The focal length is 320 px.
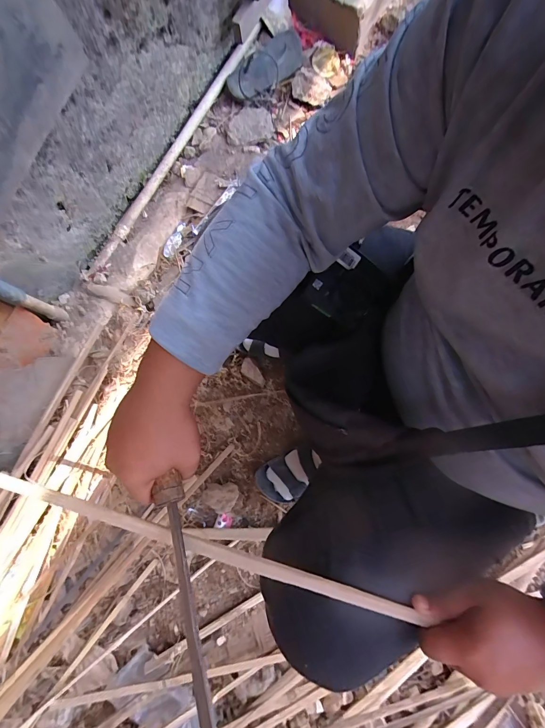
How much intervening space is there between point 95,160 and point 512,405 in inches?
32.67

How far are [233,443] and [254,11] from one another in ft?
3.54

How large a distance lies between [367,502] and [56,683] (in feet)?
2.45

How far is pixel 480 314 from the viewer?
240mm

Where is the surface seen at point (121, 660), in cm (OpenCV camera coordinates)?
(-31.0, 60.9, 65.5)

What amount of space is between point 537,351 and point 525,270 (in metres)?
0.06

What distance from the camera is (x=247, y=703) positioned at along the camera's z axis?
610 mm

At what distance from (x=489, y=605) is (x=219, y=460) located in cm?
52.5

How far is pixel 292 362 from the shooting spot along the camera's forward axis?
1.183ft

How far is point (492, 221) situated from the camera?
8.30 inches

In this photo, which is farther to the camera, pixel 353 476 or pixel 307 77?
pixel 307 77

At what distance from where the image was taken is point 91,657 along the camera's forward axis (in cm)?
63.6

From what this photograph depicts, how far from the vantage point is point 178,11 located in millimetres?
706

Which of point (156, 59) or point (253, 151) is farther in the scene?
point (253, 151)

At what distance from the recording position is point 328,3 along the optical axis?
0.86m

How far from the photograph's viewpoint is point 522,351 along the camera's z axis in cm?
22.1

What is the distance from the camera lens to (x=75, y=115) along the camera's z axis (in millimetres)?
580

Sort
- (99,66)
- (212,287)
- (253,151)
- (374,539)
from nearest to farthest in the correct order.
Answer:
1. (212,287)
2. (374,539)
3. (99,66)
4. (253,151)

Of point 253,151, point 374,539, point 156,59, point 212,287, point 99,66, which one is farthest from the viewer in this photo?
point 253,151

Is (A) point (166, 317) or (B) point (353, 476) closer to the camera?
(A) point (166, 317)

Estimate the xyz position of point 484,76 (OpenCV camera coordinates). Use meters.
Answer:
(0.116, -0.158, 0.175)

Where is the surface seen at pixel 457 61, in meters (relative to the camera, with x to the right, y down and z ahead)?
(0.106, -0.174, 0.183)
